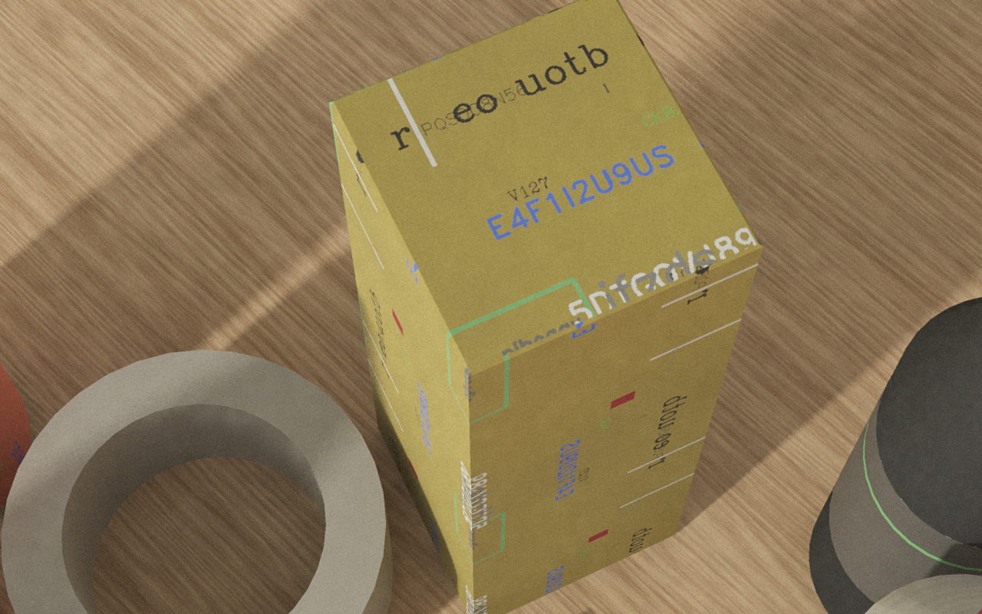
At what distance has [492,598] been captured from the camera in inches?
22.65

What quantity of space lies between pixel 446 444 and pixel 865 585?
147 millimetres

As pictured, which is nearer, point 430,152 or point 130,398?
point 430,152

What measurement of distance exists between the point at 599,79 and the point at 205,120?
26.7cm

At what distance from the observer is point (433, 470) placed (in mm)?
530

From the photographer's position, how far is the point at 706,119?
2.196ft

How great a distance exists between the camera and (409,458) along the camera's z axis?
574 millimetres

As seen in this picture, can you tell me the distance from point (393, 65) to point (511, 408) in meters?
0.269

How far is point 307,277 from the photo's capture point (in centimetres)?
64.5

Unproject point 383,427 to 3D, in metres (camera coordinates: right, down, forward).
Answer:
(-0.034, 0.038, 0.608)

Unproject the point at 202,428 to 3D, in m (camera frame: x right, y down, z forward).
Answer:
(-0.088, 0.037, 0.595)

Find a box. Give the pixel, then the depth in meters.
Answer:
(541, 295), 0.410 meters

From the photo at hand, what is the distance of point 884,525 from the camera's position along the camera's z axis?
1.691 ft

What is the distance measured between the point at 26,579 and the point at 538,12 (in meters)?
0.269

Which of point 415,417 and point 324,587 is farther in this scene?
point 324,587

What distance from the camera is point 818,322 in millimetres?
639

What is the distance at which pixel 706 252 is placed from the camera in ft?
1.360

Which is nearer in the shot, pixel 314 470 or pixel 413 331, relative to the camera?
pixel 413 331
